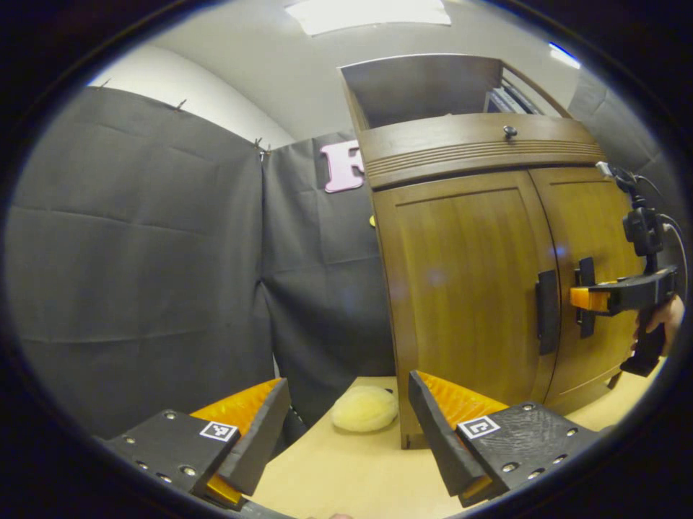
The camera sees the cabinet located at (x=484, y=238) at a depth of 12.2 in.
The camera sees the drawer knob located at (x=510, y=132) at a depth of 11.3 in.
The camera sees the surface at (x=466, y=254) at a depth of 12.5 in.
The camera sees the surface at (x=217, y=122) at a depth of 58.5 in.
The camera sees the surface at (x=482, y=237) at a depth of 12.2 in.
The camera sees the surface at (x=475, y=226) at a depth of 12.4 in.
